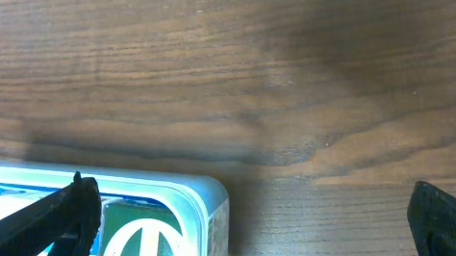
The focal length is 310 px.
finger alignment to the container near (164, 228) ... 5.0 cm left, then 7.0 cm down
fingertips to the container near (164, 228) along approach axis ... 5.3 cm
